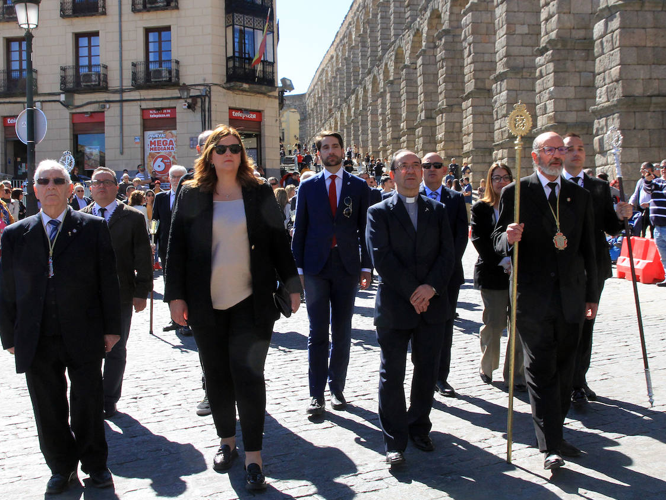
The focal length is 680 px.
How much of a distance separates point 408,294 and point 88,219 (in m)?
1.91

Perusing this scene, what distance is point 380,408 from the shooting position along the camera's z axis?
13.6 feet

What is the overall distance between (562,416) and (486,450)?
53cm

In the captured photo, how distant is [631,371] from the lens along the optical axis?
5.82 meters

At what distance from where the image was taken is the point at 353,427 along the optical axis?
185 inches

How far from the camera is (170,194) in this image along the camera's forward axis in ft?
24.9

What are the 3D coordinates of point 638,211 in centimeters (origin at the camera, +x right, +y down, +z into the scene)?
(569, -72, 1265)

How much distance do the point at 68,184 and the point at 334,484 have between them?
2.29 meters

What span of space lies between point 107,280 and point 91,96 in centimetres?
2789

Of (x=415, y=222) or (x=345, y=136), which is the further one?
(x=345, y=136)

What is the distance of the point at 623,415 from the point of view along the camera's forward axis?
4.77 metres

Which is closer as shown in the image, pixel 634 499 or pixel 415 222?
pixel 634 499

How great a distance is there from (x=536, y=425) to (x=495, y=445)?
1.41ft

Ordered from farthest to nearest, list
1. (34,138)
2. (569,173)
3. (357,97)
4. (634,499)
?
(357,97), (34,138), (569,173), (634,499)

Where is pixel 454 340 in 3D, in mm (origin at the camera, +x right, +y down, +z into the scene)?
(1305, 972, 7329)

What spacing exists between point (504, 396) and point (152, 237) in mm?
6831

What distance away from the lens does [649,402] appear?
16.3 feet

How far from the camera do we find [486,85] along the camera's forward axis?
2775 cm

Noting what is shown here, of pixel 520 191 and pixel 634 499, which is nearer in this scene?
pixel 634 499

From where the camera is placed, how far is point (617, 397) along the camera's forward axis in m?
5.17

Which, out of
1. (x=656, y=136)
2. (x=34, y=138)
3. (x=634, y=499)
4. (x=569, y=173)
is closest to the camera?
(x=634, y=499)

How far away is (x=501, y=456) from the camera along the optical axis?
13.5 feet

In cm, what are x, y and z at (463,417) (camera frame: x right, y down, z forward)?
(93, 119, 487)
